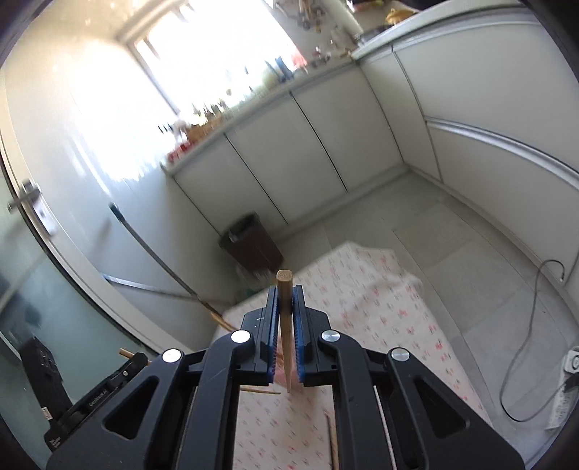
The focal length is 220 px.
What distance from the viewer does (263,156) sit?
1.107 meters

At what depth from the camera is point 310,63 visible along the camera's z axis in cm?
97.4

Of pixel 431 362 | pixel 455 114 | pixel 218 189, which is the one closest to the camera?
pixel 431 362

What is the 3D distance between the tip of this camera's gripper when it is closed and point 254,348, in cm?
5.9

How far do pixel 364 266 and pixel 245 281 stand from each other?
76.3cm

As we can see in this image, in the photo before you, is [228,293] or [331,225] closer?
[228,293]

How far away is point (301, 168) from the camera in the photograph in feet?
3.782

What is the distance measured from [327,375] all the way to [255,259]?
107.0cm

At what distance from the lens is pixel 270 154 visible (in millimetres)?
1104

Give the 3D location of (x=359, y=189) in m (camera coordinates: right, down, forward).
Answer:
(0.436, -0.289, 1.239)

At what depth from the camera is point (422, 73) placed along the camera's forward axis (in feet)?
1.558

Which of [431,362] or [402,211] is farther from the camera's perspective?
[402,211]

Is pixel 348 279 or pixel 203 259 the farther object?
pixel 203 259

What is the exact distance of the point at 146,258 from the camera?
2.460 feet

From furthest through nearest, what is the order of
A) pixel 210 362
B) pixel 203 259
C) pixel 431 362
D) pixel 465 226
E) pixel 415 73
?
pixel 203 259
pixel 465 226
pixel 415 73
pixel 431 362
pixel 210 362

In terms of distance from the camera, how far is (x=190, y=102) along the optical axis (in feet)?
4.726

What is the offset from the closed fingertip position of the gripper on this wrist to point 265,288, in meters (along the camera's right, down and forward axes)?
(-0.102, 0.204, 0.942)

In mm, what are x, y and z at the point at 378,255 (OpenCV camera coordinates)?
(251, 43, 565)

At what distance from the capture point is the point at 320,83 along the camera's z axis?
906mm

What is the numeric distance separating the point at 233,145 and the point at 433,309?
114.1 cm

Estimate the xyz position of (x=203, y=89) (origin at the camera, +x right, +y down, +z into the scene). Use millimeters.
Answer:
(-645, -1182, 1384)

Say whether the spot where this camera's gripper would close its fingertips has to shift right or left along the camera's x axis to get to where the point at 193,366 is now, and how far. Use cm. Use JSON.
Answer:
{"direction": "left", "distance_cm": 3.4}

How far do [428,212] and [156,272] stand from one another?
47.04 inches

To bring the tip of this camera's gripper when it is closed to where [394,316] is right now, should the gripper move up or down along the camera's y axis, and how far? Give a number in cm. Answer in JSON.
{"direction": "down", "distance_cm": 11.7}

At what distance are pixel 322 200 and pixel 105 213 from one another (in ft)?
3.606

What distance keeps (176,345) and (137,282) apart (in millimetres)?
276

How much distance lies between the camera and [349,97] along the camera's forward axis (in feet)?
3.091
